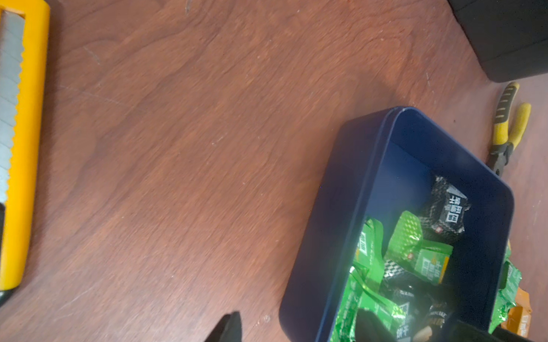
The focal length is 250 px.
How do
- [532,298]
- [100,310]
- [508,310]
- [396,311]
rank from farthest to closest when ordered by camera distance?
[532,298]
[508,310]
[396,311]
[100,310]

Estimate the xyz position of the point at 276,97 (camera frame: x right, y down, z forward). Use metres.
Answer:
(0.003, -0.052, 0.195)

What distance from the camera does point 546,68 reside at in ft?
0.800

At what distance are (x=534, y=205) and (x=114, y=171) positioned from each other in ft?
1.798

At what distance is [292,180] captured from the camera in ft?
0.654

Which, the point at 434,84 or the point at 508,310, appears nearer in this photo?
the point at 434,84

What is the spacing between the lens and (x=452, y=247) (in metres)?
0.238

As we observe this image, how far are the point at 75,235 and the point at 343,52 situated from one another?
0.742 ft

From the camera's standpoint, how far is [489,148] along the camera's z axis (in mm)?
303

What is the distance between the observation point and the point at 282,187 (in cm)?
19.6

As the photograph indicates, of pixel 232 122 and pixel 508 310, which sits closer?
pixel 232 122

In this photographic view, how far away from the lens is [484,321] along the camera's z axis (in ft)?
0.643

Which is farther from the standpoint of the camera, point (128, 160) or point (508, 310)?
point (508, 310)

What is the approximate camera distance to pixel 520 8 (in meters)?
0.223

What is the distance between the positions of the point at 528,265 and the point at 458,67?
0.322 meters

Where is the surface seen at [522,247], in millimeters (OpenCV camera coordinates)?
(383, 110, 340)

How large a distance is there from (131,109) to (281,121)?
0.097 m

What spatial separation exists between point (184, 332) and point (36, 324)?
0.249ft

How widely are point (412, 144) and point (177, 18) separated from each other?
0.208 m

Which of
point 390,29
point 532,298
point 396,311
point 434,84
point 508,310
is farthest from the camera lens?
point 532,298

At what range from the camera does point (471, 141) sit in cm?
28.8

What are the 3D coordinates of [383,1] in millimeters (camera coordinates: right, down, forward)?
(107, -154, 235)

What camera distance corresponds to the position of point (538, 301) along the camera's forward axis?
0.360 m
